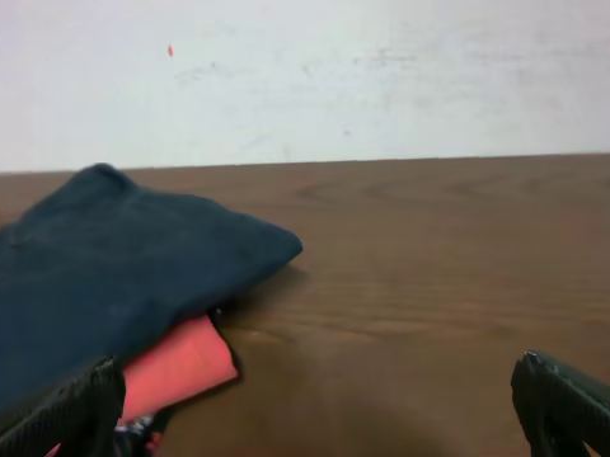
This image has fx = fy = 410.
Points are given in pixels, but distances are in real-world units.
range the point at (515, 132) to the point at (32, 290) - 60.1 centimetres.
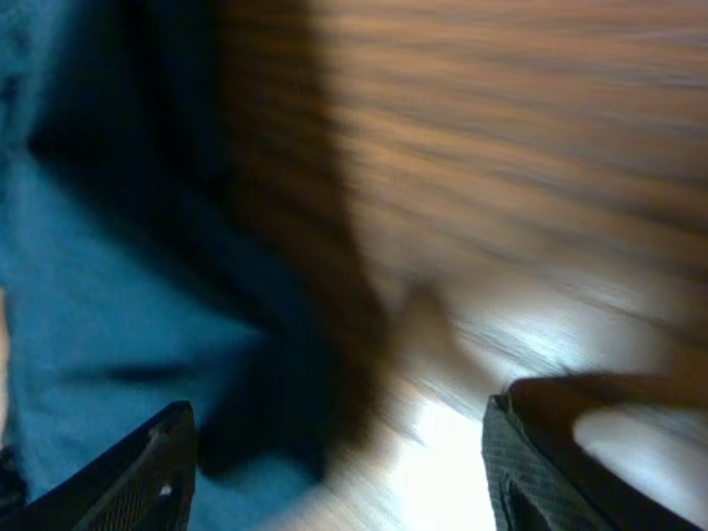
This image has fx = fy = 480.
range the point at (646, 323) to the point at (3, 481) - 40.4 centimetres.
